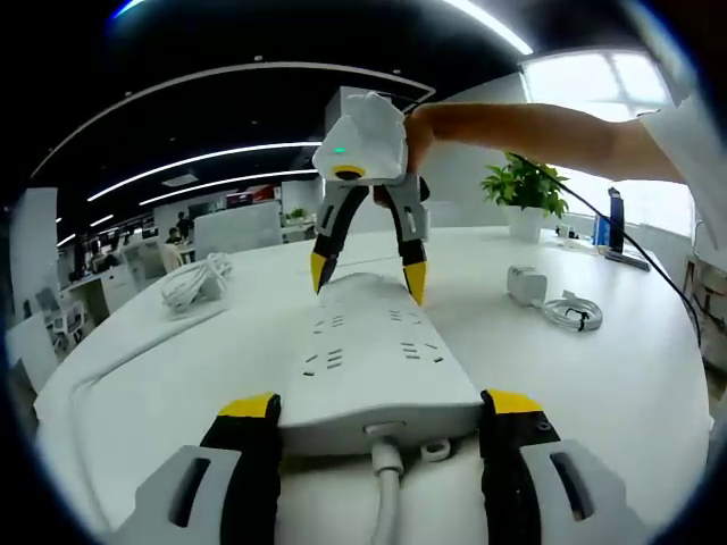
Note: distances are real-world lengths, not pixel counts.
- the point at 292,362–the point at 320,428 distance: 9.7 cm
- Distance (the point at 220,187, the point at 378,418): 657.1 cm
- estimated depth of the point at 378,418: 8.1 cm
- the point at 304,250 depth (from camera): 72.4 cm
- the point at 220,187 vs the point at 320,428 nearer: the point at 320,428
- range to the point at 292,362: 16.7 cm
